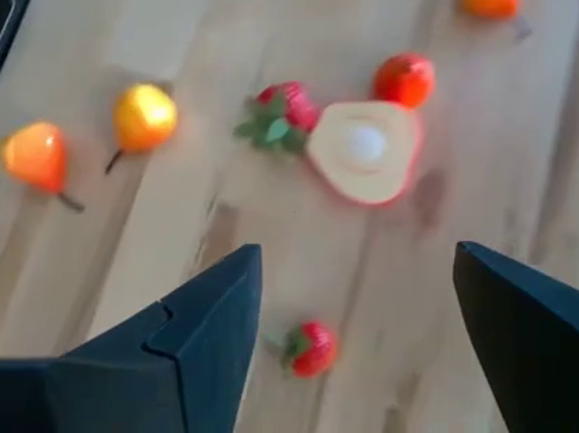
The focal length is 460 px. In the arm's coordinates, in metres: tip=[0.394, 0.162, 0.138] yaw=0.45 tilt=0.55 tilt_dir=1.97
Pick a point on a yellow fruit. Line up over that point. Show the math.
Yellow fruit: pixel (143, 117)
Going straight down, the gripper lands at: (335, 263)
Gap right in the image: about -0.097 m
Gap up in the image: about 0.071 m
Image right, in the arm's axes = (cos(yaw), sin(yaw)) = (cos(0.45), sin(0.45)) = (0.900, 0.435)
Image up, in the arm's axes = (-sin(yaw), cos(yaw)) = (-0.435, 0.900)
Move = gap right * image right + gap up * image up = -0.097 * (0.900, 0.435) + 0.071 * (-0.435, 0.900) = (-0.118, 0.022) m
New position = tip + move = (0.394, 0.162) + (-0.118, 0.022) = (0.276, 0.184) m
Length of the move = sqrt((-0.118)^2 + 0.022^2) = 0.120 m
Already lined up (within 0.02 m)? 0.120 >= 0.02, so no
